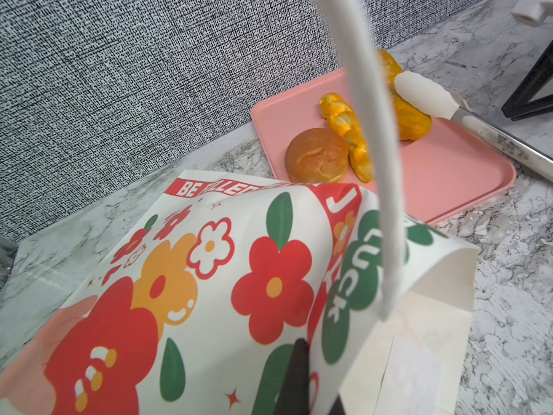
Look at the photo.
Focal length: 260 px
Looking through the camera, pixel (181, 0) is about 417mm away.
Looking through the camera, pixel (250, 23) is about 463mm away.
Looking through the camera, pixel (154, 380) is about 143mm away.
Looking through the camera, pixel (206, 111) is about 520mm away.
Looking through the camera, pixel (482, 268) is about 234mm away.
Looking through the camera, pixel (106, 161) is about 506mm away.
